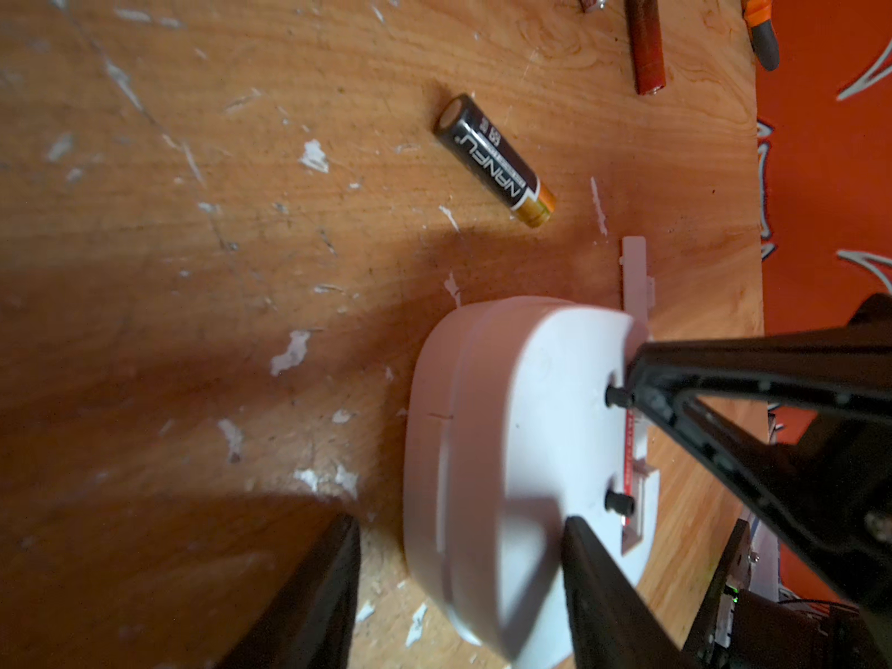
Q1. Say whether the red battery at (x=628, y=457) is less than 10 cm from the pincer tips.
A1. Yes.

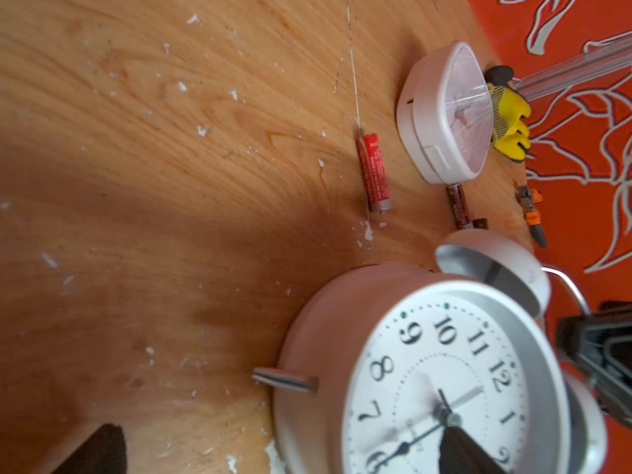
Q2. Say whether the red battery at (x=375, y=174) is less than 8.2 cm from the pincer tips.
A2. No.

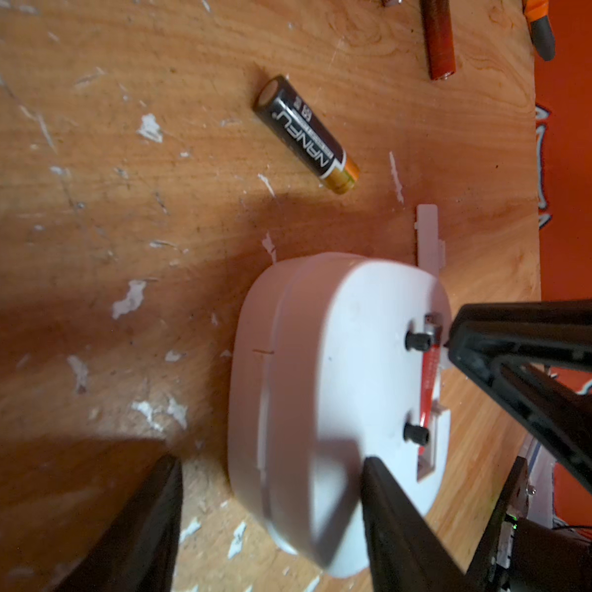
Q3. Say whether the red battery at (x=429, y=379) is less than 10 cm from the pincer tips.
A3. Yes.

